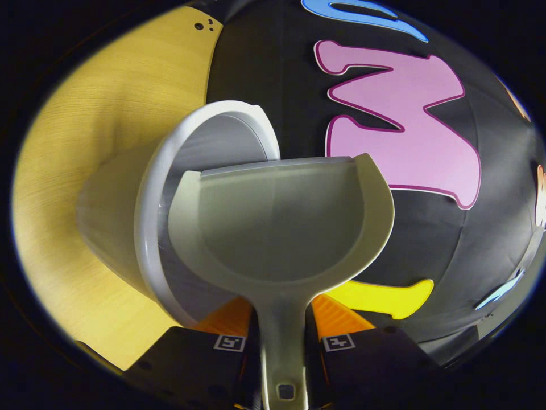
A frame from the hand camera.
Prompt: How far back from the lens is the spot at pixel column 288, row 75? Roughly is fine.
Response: Looks like 0.28m.

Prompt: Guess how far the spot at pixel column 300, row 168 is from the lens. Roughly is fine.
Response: Depth: 0.17m.

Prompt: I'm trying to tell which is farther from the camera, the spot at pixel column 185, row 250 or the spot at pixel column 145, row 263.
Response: My answer is the spot at pixel column 185, row 250.

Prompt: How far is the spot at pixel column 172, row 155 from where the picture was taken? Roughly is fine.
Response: The spot at pixel column 172, row 155 sits about 0.09m away.

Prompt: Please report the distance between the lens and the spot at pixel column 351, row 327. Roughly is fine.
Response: Looks like 0.07m.

